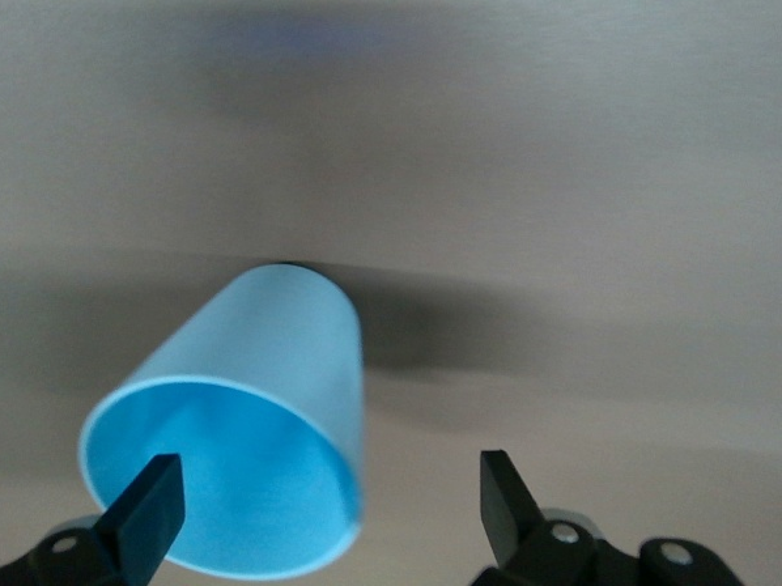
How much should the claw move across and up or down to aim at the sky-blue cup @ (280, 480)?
left by 0.8 in, down by 0.5 in
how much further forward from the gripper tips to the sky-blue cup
0.4 in
